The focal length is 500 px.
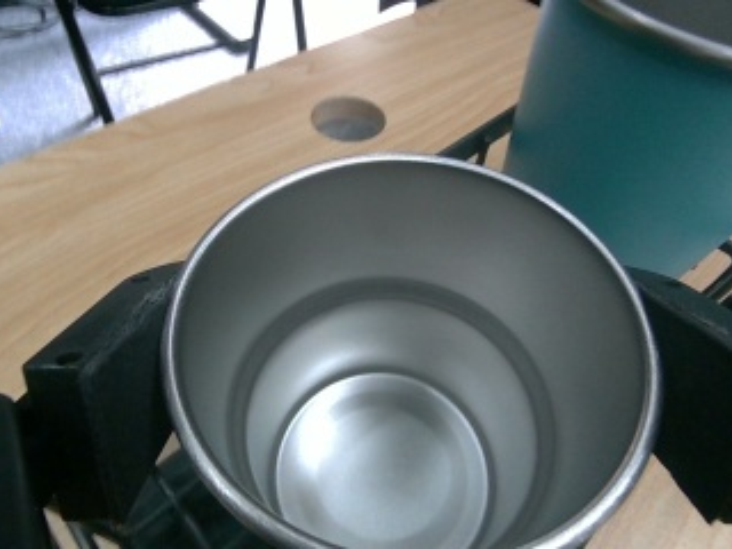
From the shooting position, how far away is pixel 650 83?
98 mm

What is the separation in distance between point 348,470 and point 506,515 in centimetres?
3.3

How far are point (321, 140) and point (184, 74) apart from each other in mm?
1191

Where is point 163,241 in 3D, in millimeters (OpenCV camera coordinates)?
(-104, -17, 252)

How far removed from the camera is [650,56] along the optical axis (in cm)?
9.5

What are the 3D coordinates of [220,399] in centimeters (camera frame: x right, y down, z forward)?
(-2.6, 2.2, 8.8)

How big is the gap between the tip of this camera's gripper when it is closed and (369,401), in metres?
0.024

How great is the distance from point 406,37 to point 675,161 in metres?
0.337

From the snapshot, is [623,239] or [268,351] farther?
[623,239]

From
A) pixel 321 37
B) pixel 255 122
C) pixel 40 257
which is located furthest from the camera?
pixel 321 37

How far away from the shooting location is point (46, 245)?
244 millimetres

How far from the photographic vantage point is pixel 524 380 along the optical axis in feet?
0.329

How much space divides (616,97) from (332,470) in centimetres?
10.0

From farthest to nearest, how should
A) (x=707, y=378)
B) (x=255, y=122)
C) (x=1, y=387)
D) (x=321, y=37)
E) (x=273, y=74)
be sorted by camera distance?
1. (x=321, y=37)
2. (x=273, y=74)
3. (x=255, y=122)
4. (x=1, y=387)
5. (x=707, y=378)

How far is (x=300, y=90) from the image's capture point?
34.4 centimetres

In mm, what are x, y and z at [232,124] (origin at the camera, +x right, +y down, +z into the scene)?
(-86, -96, 315)

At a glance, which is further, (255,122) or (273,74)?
(273,74)

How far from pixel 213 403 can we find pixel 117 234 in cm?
20.2

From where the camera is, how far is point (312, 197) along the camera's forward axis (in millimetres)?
92

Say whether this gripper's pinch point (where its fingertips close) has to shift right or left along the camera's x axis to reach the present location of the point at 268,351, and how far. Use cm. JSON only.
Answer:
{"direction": "left", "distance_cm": 2.6}

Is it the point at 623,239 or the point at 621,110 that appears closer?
the point at 621,110

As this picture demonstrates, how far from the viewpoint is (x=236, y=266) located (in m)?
0.087

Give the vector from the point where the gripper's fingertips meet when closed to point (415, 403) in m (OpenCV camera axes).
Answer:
(0.006, 0.023, 0.005)

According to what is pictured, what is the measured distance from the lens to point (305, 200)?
91mm

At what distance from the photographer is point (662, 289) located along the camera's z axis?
0.084 m

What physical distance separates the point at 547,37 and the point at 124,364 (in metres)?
0.114

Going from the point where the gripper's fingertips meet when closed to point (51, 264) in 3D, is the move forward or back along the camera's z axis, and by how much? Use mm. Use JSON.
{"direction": "forward", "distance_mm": 124}
